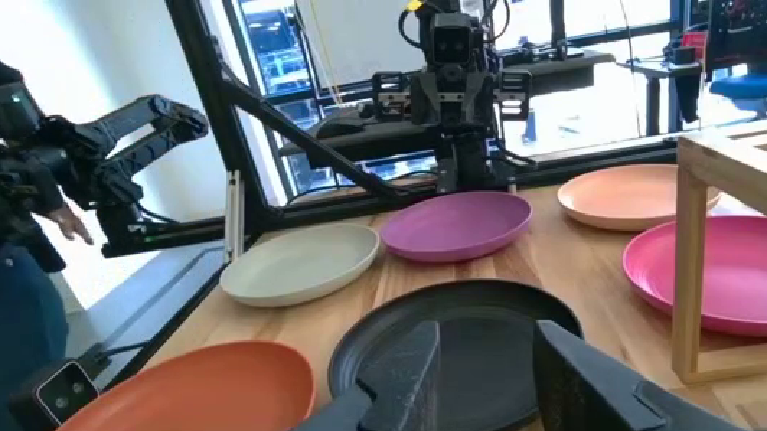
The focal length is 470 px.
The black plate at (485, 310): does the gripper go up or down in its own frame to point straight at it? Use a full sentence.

To aim directly at the black plate at (485, 310), the end effector must shift, in its own frame, down.

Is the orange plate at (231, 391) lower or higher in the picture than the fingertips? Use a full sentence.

The orange plate at (231, 391) is lower in the picture.

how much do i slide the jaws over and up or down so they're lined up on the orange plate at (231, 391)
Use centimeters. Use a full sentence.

Relative to where the gripper currently aims, the orange plate at (231, 391) lies 18.8cm to the left and 18.1cm down.

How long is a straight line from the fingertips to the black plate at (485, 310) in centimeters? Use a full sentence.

The straight-line distance between the gripper tips and the black plate at (485, 310) is 32.1cm.

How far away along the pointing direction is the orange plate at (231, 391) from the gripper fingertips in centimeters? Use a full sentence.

The axial distance from the jaws to the orange plate at (231, 391) is 22.6cm.

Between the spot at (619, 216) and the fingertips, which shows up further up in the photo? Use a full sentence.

In the photo, the spot at (619, 216) appears further up.

